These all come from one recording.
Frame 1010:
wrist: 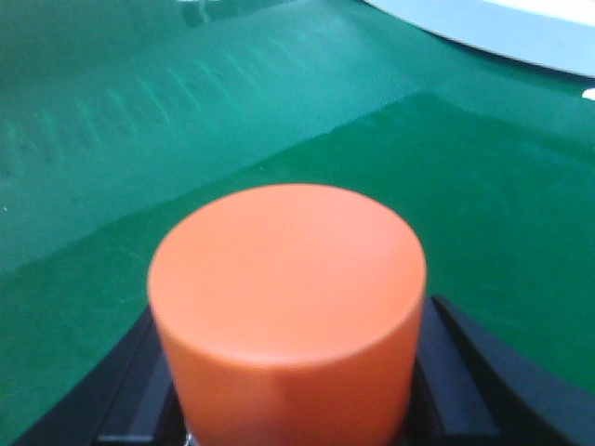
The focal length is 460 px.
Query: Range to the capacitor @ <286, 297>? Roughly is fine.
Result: 7 cm
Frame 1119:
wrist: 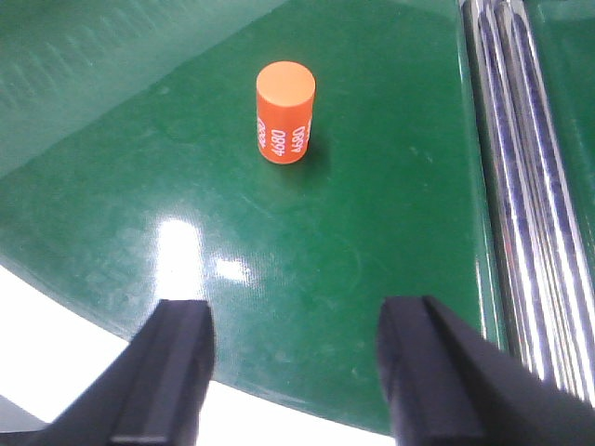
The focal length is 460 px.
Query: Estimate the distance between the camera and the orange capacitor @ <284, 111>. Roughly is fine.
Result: 34 cm
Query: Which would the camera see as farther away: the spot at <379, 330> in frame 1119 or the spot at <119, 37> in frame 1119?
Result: the spot at <119, 37> in frame 1119
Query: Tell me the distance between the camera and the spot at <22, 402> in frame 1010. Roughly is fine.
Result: 20 cm
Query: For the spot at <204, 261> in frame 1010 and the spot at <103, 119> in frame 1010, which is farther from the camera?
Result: the spot at <103, 119> in frame 1010
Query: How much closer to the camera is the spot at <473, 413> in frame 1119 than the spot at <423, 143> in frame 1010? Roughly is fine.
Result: 26 cm
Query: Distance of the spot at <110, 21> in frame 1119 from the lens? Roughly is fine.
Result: 48 cm
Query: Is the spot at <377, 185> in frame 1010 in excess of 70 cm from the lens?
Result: no
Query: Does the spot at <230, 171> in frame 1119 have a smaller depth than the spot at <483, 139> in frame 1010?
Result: no
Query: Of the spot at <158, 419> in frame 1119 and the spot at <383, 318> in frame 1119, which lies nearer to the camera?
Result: the spot at <158, 419> in frame 1119
